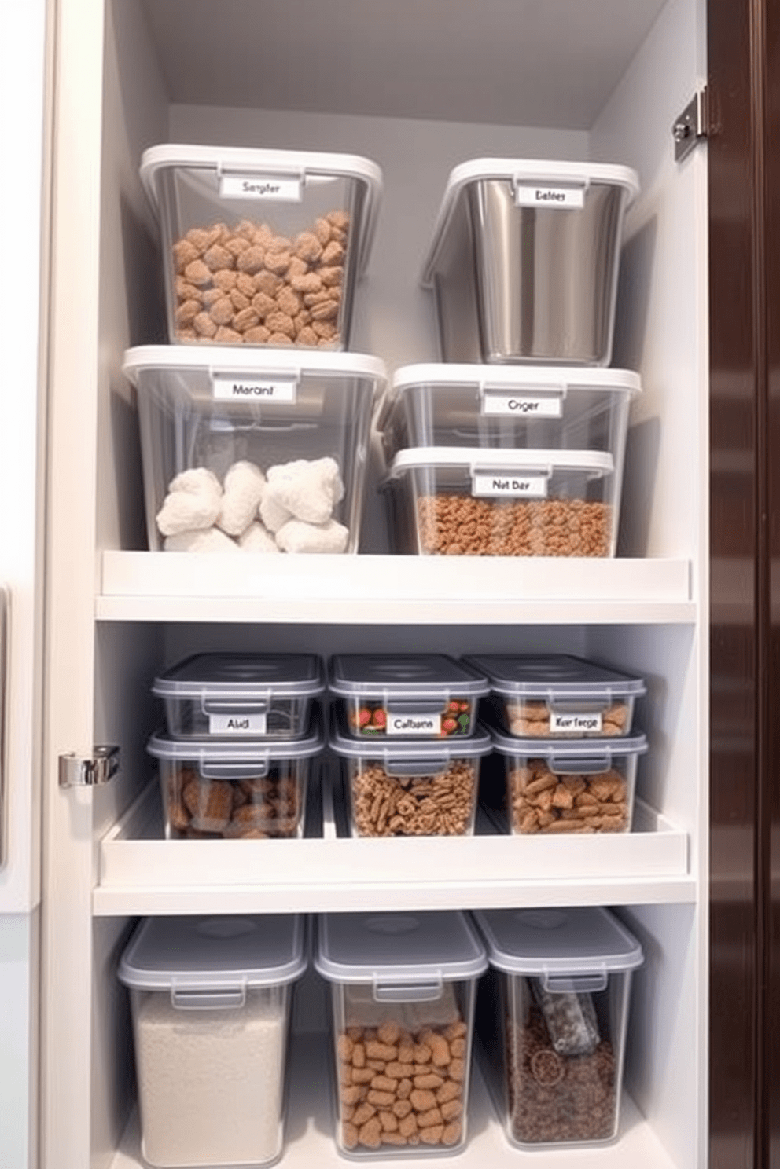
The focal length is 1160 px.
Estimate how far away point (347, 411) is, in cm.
100.0
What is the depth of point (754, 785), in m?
0.895
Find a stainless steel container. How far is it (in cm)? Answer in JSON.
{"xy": [527, 262], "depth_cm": 101.6}
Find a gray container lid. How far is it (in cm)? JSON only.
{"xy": [214, 953], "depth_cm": 102.0}
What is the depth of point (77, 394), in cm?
91.2
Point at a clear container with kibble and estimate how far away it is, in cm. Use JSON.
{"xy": [401, 1029], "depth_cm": 99.3}
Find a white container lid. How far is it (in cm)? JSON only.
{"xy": [251, 361], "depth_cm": 96.1}
